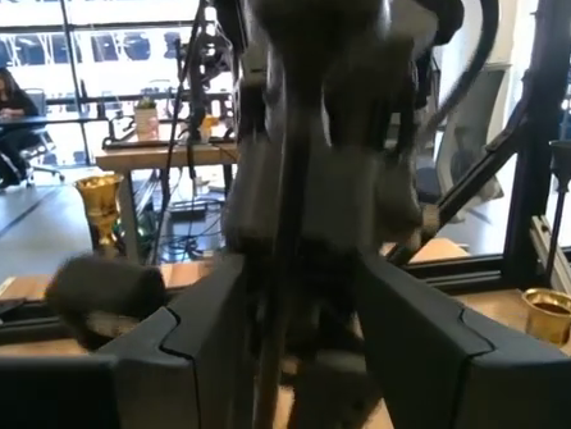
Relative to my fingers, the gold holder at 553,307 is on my right.
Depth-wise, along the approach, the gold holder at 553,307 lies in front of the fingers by 0.14 meters.
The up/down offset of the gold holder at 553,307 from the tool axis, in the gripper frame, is 0.10 meters down.
